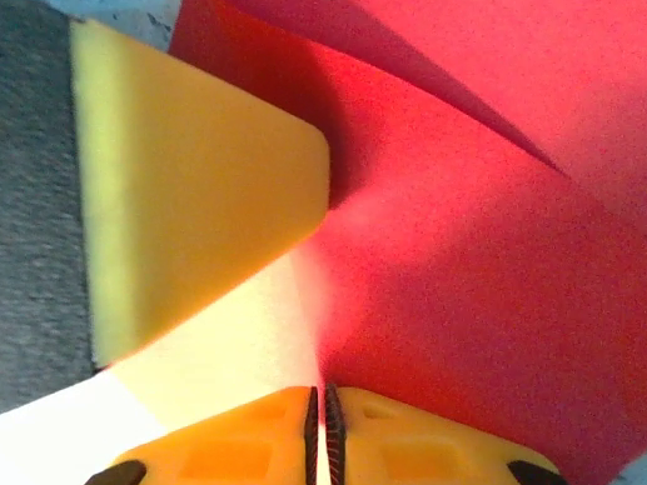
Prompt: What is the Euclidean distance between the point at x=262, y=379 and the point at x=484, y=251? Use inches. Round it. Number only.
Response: 2

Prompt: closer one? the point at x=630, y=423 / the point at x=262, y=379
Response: point at x=630, y=423

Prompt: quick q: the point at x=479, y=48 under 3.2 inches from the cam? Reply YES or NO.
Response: YES

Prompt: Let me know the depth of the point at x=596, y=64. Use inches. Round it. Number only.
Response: 2

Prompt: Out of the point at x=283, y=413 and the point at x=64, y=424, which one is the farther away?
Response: point at x=64, y=424

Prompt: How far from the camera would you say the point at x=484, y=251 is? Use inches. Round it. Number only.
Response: 3

